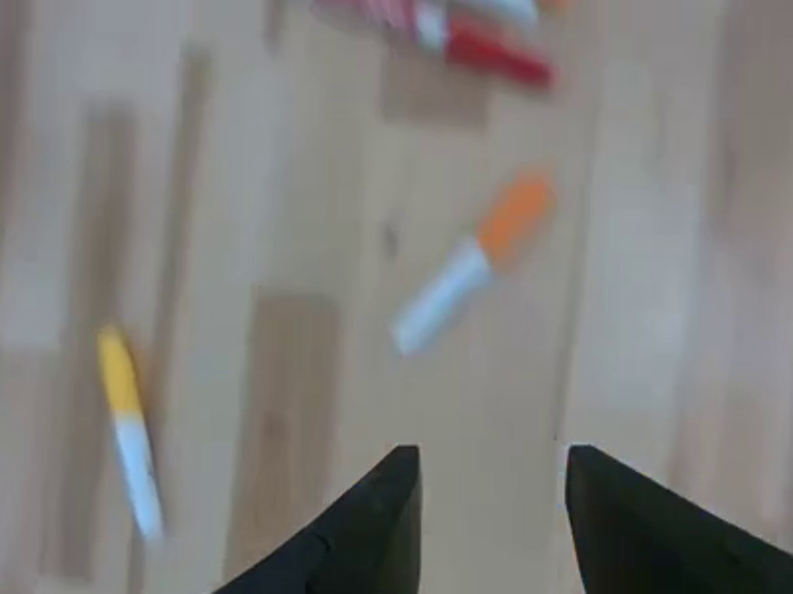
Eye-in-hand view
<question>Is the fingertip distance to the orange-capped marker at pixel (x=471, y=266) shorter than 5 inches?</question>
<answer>nope</answer>
